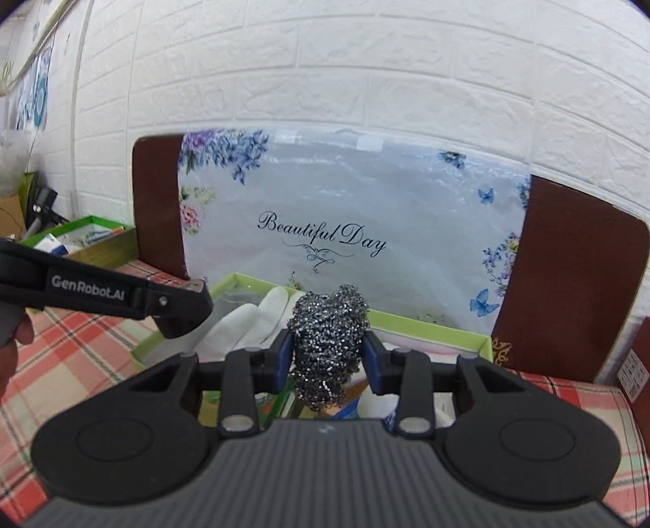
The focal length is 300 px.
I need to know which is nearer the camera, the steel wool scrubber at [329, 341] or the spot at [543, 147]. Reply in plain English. Looks like the steel wool scrubber at [329, 341].
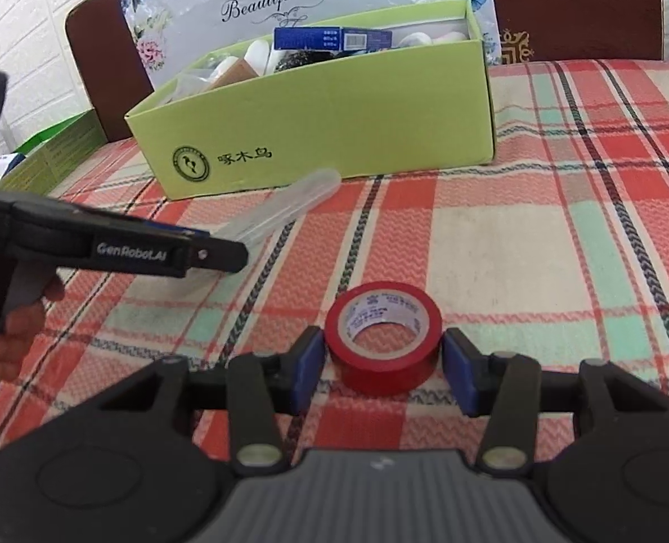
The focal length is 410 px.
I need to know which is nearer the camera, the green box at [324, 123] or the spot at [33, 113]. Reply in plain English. Looks like the green box at [324, 123].
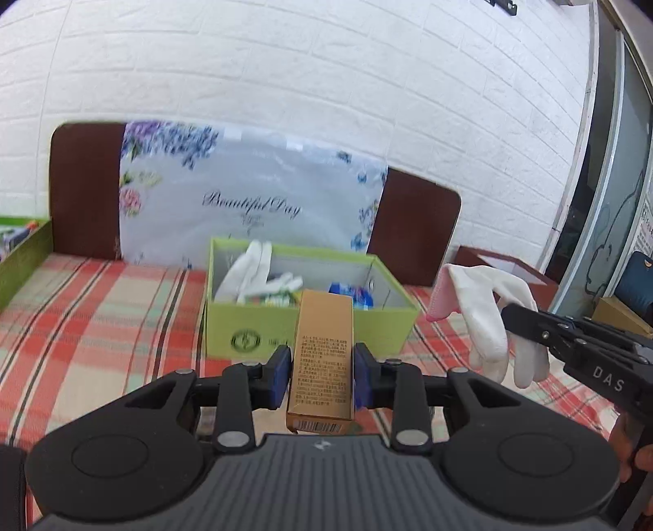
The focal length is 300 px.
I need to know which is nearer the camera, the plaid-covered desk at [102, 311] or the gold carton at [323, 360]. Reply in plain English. Looks like the gold carton.
